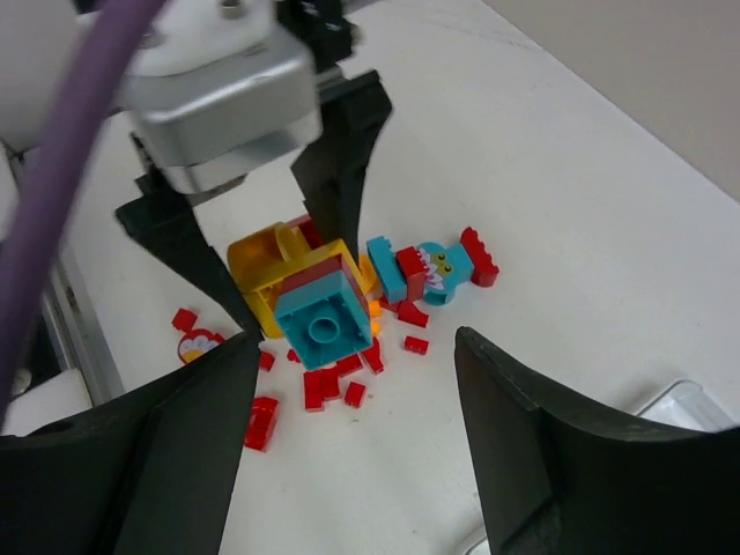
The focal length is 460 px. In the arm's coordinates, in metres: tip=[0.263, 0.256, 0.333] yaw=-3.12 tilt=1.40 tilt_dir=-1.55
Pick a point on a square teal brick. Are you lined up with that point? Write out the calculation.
Square teal brick: at (322, 318)
Where the gripper would land if it went straight down: (371, 470)
Gap right in the image: about -0.016 m
Gap up in the image: about 0.024 m
Image right, in the arm's axes = (cos(yaw), sin(yaw)) = (cos(-3.12), sin(-3.12)) = (-1.000, -0.022)
Image up, in the arm's axes = (-sin(yaw), cos(yaw)) = (0.022, -1.000)
Move = gap right * image right + gap up * image up = -0.016 * (-1.000, -0.022) + 0.024 * (0.022, -1.000) = (0.017, -0.024) m
Target = tip + move = (0.263, 0.256) + (0.017, -0.024) = (0.280, 0.232) m
Length of the move = sqrt(0.017^2 + (-0.024)^2) = 0.029 m
Lined up (within 0.02 m)? 0.029 >= 0.02, so no
